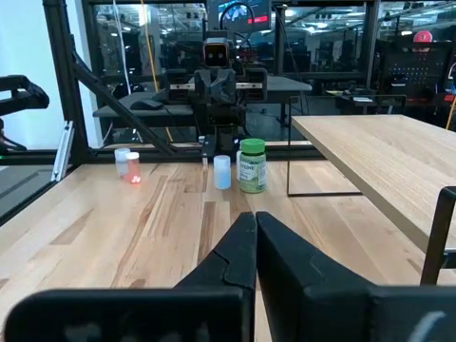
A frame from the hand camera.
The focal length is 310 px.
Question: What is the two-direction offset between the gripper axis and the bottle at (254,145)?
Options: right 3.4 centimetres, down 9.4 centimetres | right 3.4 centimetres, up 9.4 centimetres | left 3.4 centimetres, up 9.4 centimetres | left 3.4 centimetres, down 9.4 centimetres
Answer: right 3.4 centimetres, down 9.4 centimetres

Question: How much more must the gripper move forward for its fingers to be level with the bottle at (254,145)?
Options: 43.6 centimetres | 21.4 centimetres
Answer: 43.6 centimetres

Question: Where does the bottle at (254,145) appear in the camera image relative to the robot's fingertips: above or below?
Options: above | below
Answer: above

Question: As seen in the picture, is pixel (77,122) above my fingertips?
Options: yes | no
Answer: yes

